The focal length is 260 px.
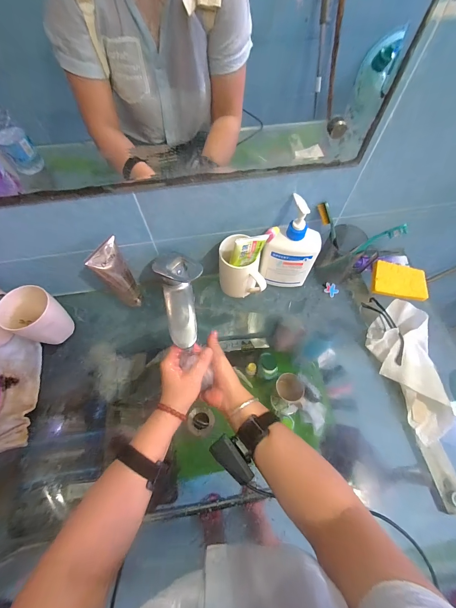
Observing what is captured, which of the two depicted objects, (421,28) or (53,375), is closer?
(421,28)

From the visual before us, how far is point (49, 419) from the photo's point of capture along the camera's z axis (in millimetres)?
444

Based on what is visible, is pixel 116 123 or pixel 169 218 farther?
pixel 116 123

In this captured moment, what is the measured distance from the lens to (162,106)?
0.665 m

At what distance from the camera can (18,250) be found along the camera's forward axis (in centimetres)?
43.4

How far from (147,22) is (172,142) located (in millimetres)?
238

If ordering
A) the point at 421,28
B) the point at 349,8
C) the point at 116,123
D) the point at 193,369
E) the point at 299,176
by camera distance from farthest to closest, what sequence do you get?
the point at 349,8, the point at 116,123, the point at 193,369, the point at 299,176, the point at 421,28

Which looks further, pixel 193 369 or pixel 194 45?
pixel 194 45

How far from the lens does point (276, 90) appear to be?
1565 millimetres

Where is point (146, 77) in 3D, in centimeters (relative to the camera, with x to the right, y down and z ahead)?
(-19.3, -53.5, 61.6)

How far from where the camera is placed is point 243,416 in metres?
0.403

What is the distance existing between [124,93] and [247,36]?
0.322 meters

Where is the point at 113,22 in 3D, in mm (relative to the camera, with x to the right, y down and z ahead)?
(-239, -587, 543)

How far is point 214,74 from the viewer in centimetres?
64.0

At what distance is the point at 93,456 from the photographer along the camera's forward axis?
1.902 ft

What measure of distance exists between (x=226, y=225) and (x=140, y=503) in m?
0.418

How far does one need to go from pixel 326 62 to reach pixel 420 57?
1.663m

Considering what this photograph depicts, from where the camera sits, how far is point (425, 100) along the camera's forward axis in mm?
311

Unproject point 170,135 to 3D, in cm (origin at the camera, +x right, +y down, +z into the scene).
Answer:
(-16.2, -47.4, 73.4)

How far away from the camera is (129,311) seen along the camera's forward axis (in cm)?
53.1

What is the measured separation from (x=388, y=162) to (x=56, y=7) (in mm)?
701

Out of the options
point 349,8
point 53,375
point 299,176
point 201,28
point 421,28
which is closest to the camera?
point 421,28

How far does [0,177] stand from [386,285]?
80.4 cm
